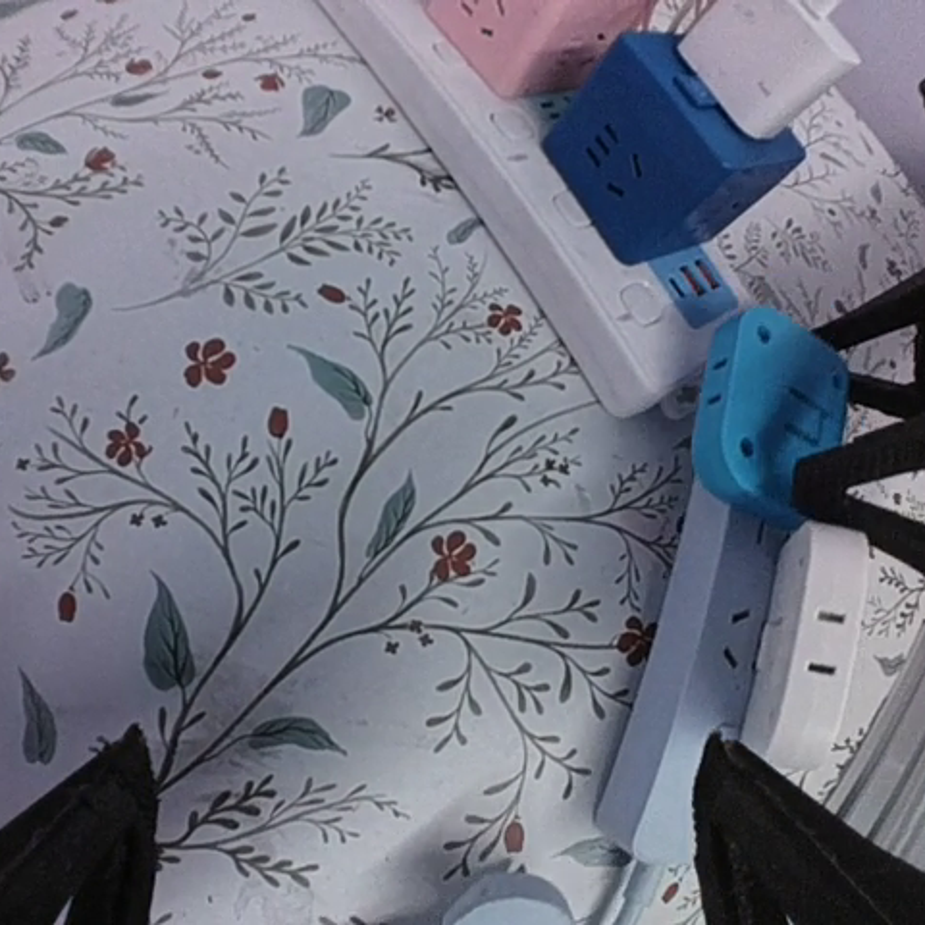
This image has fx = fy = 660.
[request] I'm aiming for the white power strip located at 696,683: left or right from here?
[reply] right
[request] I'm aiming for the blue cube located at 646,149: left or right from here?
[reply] right
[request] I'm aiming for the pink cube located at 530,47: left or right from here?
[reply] right
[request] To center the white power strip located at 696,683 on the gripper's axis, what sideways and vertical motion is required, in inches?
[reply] 3.1 inches right, 1.8 inches down
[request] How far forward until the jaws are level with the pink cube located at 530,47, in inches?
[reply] about 7.1 inches
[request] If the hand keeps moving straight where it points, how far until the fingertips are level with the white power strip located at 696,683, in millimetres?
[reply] about 63 millimetres
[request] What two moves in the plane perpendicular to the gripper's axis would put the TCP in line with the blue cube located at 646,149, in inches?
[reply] 2.7 inches right, 3.7 inches up
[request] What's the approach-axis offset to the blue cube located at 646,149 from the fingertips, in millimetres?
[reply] about 145 millimetres
